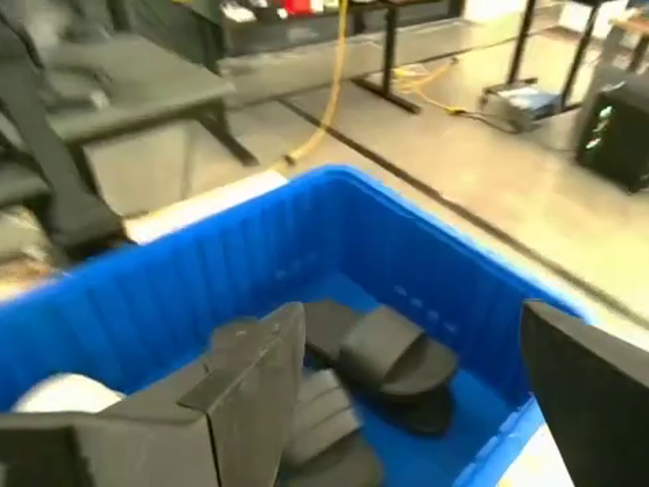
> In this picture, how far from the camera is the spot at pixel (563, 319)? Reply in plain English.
It's roughly 0.09 metres from the lens.
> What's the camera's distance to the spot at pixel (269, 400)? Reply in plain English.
The depth is 0.08 metres.
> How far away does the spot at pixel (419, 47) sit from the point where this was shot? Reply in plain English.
That's 4.53 metres.
